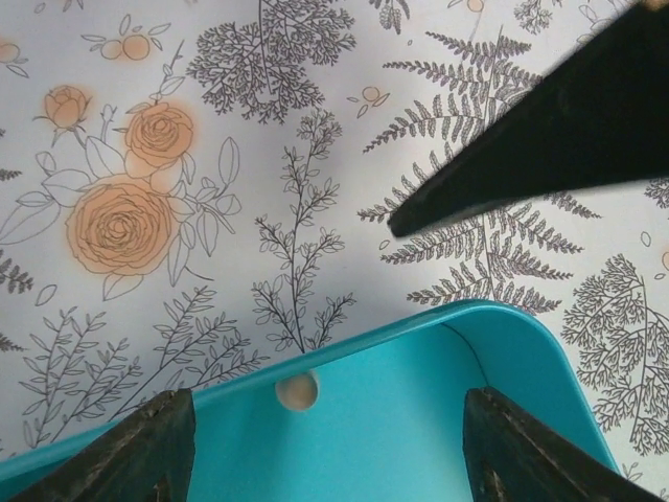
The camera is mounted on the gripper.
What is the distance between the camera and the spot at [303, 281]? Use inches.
6.8 inches.

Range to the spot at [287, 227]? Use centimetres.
Maybe 17.7 centimetres.

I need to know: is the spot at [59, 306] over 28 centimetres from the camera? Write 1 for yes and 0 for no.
0

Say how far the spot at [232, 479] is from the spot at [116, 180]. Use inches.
I get 4.7 inches.

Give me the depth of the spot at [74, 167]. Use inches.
The depth is 6.8 inches.

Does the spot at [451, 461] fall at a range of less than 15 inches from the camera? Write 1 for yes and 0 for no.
1

